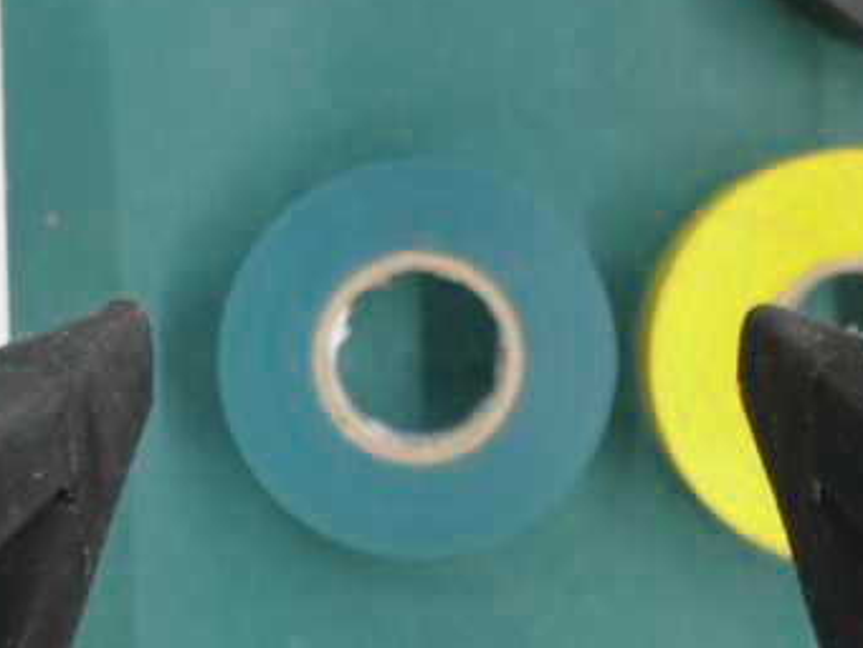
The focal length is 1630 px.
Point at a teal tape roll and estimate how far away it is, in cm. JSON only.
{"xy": [388, 492], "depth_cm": 29.6}
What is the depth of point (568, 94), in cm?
31.7
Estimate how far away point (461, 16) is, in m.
0.317
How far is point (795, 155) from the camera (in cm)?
31.8
